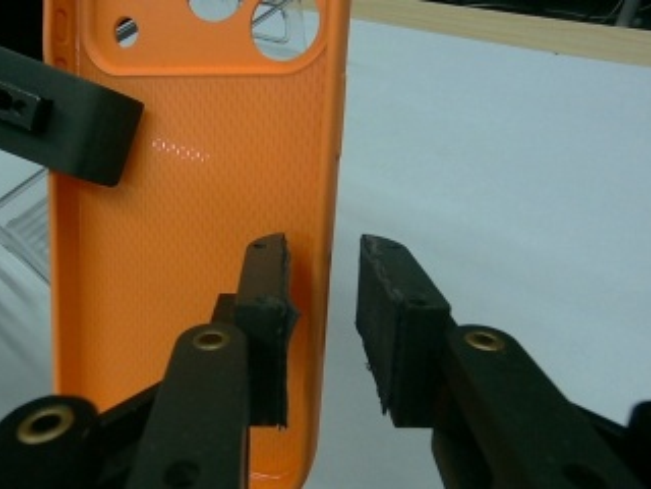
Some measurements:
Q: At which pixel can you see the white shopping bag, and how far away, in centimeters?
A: This image doesn't seem to have a white shopping bag in it.
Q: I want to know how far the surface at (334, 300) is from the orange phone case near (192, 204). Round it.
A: Somewhere around 14 cm.
